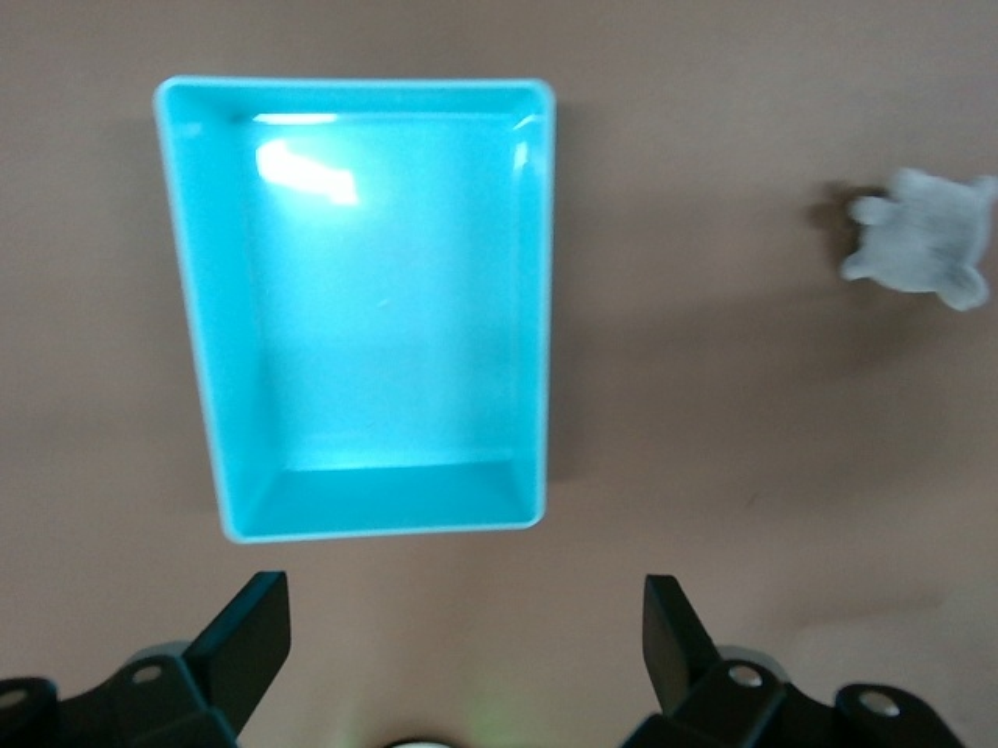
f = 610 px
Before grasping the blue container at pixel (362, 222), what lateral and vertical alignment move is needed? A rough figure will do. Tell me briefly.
That's 104 mm left and 161 mm up.
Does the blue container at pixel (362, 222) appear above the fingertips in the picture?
Yes.
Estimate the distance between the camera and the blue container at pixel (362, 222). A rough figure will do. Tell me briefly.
It's 487 mm away.
